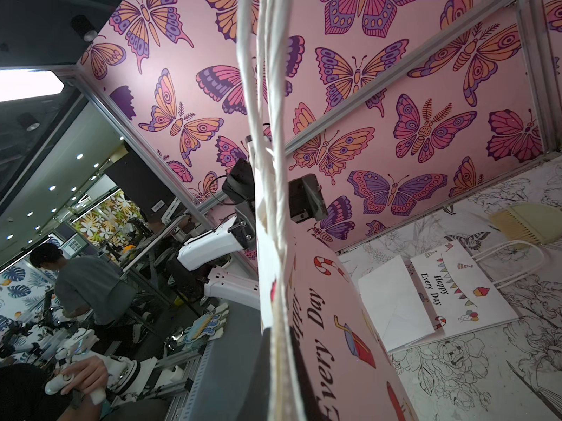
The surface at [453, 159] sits 28.1 in from the camera.
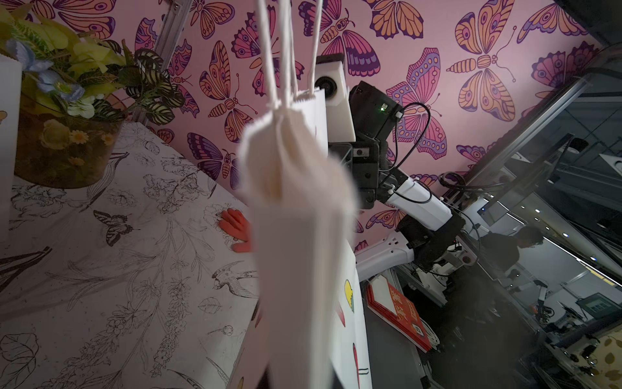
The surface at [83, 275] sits 14.3 in from the camera.
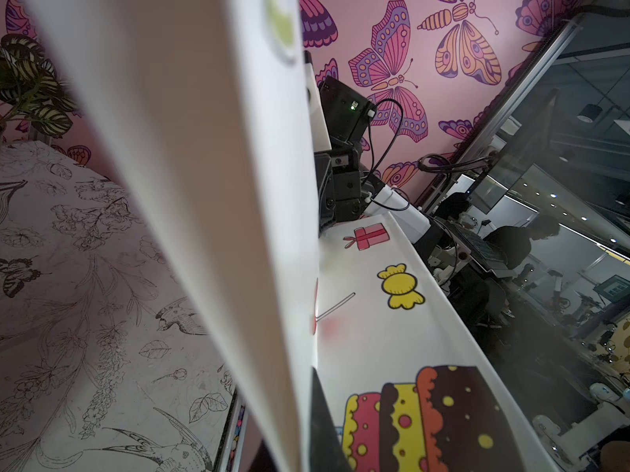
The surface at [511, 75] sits 24.8 in from the camera.
